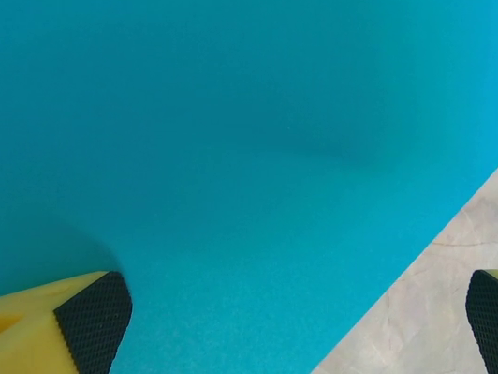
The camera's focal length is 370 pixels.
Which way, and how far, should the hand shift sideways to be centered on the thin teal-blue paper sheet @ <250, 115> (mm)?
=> It's 12 millimeters to the left.
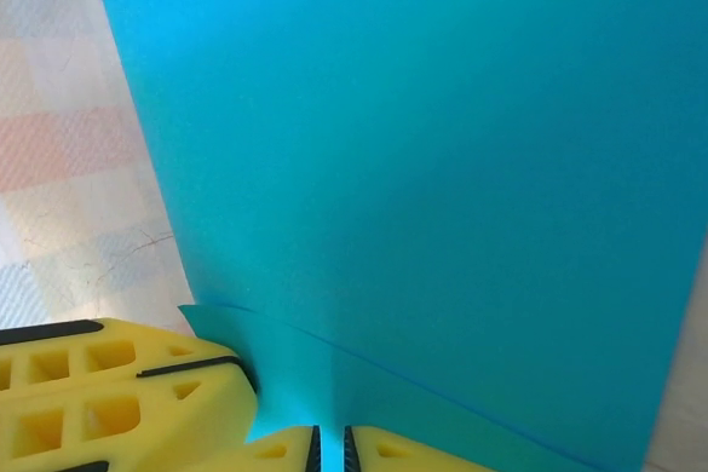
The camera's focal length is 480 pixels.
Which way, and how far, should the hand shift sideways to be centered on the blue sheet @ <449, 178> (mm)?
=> It's 14 millimeters to the right.
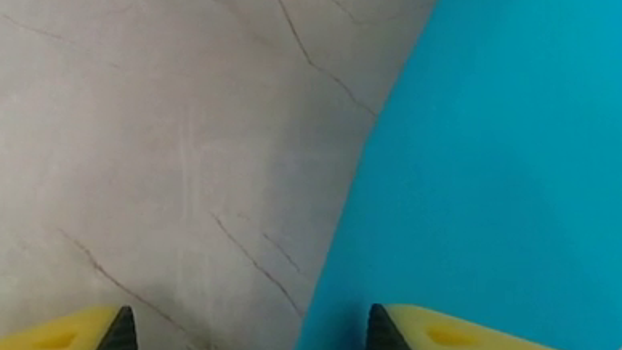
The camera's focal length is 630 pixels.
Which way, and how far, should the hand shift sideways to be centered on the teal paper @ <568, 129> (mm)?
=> It's 55 millimeters to the right.
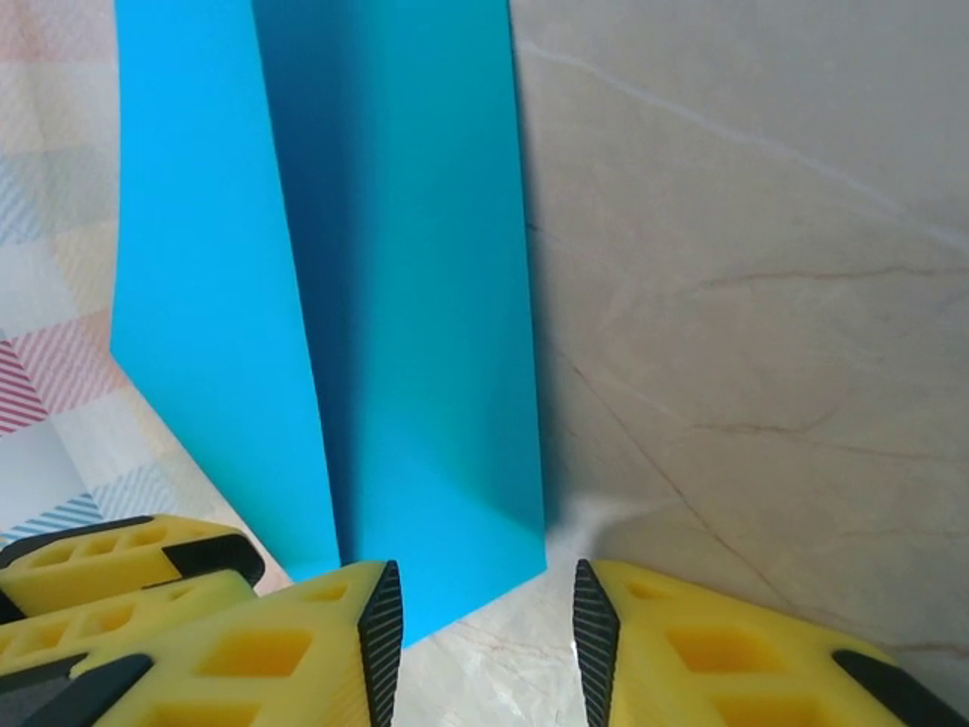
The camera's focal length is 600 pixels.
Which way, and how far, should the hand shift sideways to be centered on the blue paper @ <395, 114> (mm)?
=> It's 12 millimeters to the left.
